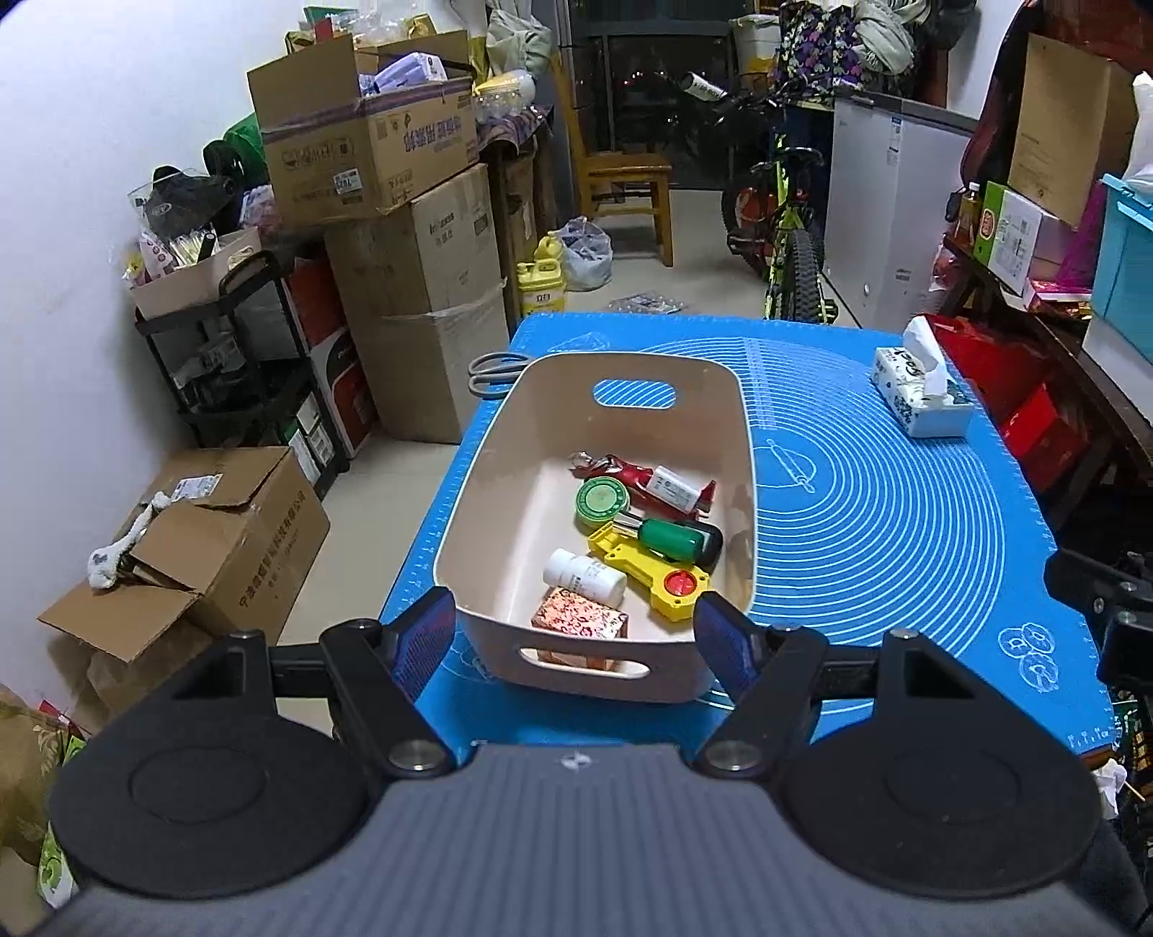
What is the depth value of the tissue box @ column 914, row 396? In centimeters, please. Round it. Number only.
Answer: 56
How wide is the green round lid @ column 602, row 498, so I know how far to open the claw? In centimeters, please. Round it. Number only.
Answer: 5
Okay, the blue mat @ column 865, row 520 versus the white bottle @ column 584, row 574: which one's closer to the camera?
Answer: white bottle
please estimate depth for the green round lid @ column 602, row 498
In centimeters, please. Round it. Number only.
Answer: 50
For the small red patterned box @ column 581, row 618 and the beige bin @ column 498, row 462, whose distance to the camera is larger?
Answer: beige bin
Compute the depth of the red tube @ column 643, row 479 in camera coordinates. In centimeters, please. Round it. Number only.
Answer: 52
